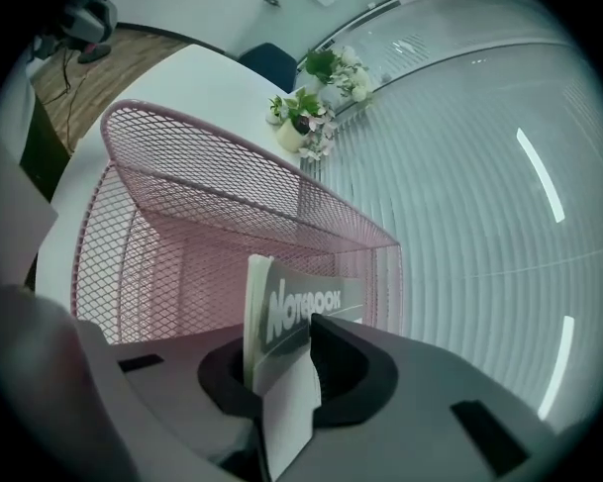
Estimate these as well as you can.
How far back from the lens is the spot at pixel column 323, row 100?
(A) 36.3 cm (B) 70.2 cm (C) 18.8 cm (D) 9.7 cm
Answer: (A)
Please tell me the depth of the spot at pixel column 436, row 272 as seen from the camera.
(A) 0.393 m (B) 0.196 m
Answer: (B)
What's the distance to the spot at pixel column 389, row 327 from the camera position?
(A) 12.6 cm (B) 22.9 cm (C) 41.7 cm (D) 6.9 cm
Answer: (B)
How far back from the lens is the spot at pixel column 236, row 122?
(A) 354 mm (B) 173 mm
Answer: (A)
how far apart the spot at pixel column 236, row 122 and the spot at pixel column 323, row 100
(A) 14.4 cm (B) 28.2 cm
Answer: (B)
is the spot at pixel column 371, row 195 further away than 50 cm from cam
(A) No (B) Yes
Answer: (A)
